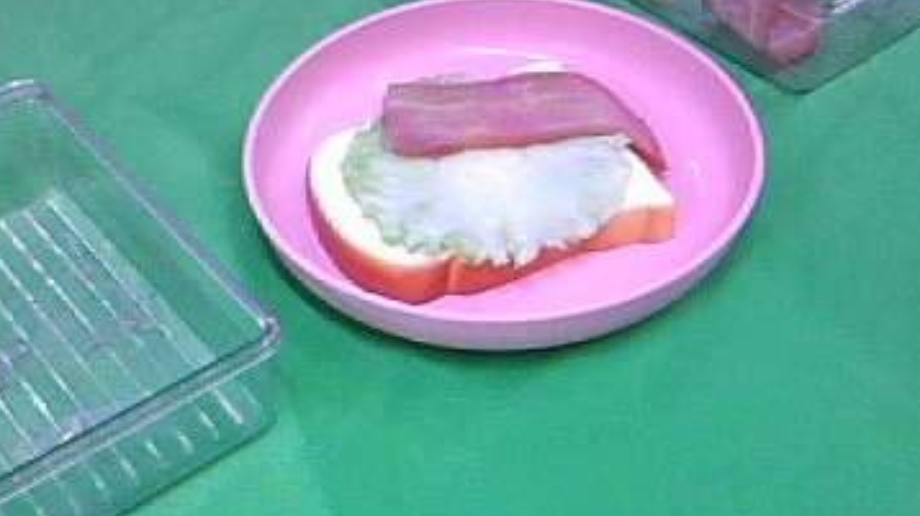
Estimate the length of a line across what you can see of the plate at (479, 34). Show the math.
Physical size: about 20.8 cm
Edge pixels: (245, 170), (764, 170)
Size in the image = 764 - 245 = 519 px
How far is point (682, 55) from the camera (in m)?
0.555
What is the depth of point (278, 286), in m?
0.511
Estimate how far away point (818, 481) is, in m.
0.438
